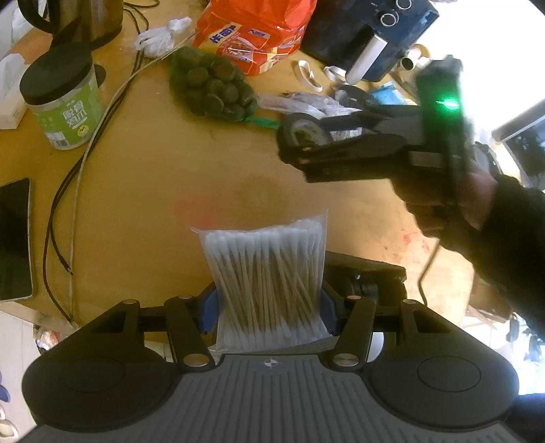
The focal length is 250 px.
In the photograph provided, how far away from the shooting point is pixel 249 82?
397mm

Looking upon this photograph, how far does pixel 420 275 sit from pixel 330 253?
0.277 m

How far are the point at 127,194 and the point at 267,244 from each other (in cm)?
23.4

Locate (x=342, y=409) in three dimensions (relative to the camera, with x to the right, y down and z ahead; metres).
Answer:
(0.016, 0.039, 0.043)

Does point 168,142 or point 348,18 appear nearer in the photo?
point 168,142

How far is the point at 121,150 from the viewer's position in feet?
0.949

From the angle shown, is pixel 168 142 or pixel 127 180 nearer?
pixel 127 180

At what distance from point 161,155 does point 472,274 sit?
0.741 m

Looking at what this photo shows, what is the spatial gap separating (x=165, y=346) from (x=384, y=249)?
0.360 m

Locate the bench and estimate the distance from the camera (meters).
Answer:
(153, 204), 0.289 meters

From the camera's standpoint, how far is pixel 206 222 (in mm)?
308

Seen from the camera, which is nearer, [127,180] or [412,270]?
[127,180]

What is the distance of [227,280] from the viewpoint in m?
0.133

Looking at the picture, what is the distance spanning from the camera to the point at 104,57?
0.310 m

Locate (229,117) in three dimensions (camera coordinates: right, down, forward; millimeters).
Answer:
(-58, -160, 340)

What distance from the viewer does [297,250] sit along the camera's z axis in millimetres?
139

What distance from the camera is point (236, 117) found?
0.342m

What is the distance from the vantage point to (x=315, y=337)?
135 mm
